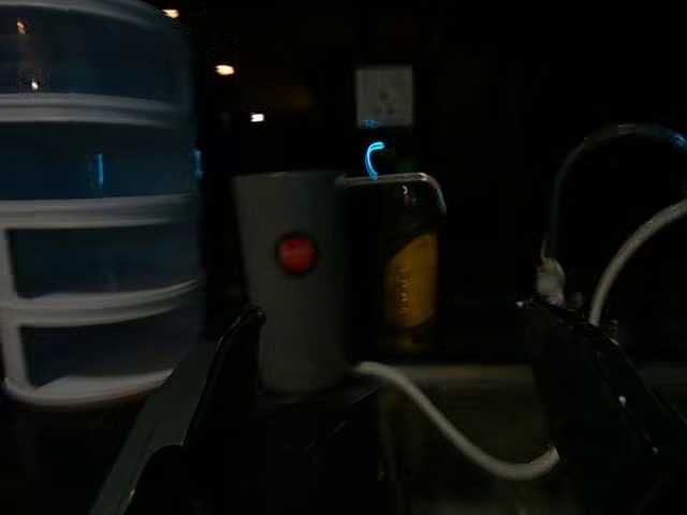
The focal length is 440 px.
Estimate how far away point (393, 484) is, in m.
0.34
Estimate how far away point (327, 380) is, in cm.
48.5
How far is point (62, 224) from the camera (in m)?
0.43
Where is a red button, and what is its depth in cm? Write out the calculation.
Pixel: (296, 251)
Edges: (297, 236), (297, 273)
Size in the image = 273 - 236 = 37 px
Physical size ≈ 3.8 cm
Depth = focal length * physical size / size in the image = 440 * 3.8 / 37 = 45.2 cm
